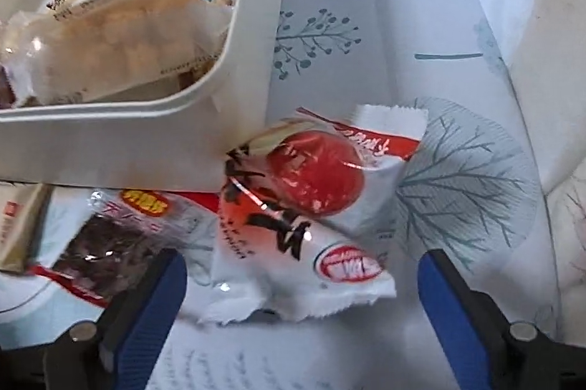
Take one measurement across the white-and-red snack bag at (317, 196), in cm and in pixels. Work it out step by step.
True size ≈ 7.2 cm
Edges: (299, 319), (329, 119)
Size in the image = √((329 - 299)² + (319 - 119)²) = 202 px
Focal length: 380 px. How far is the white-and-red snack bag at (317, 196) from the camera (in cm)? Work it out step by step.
Distance from the camera = focal length × true size / size in the image = 380 × 7.2 / 202 = 13.5 cm
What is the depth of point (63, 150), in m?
0.140
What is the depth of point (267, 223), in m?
0.124
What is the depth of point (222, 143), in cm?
13.6
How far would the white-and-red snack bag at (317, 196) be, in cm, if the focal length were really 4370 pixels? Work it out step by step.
Distance from the camera = focal length × true size / size in the image = 4370 × 7.2 / 202 = 155.8 cm
